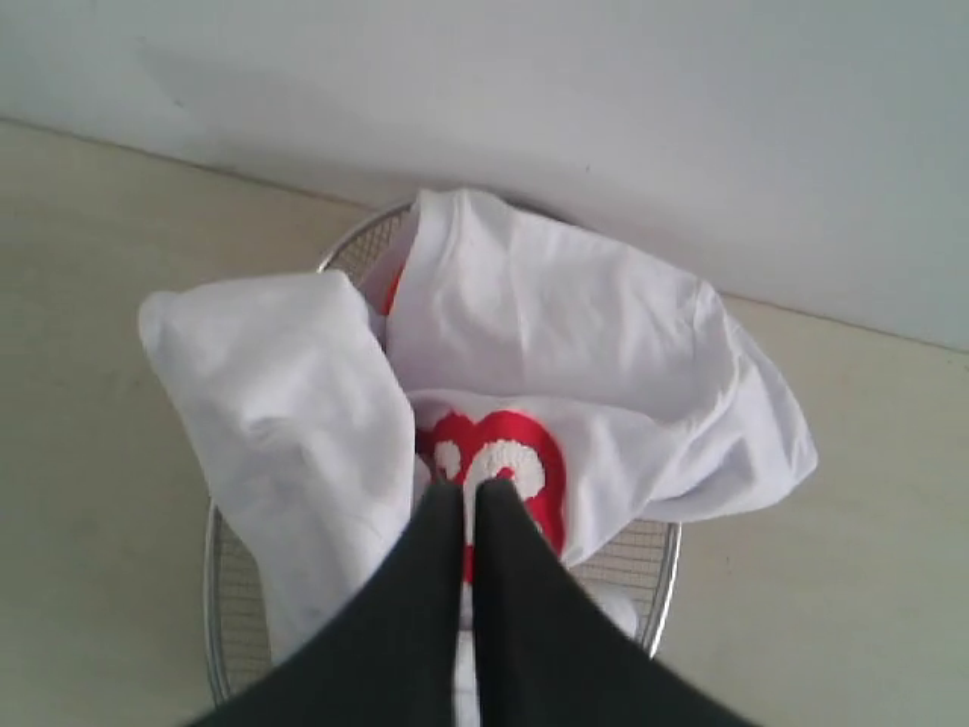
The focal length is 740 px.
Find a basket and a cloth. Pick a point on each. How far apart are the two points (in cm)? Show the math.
Basket: at (638, 564), depth ≈ 38.9 cm
Cloth: at (274, 371), depth ≈ 28.7 cm
Gap across the image ≈ 19.2 cm
Depth gap = 38.9 − 28.7 = 10.2 cm
Straight-line distance = √(gap across the image² + depth gap²) = √(19.2² + 10.2²) = 21.7 cm
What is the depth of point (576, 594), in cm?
8.3
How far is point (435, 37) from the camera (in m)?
0.289
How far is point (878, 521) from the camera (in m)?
0.417
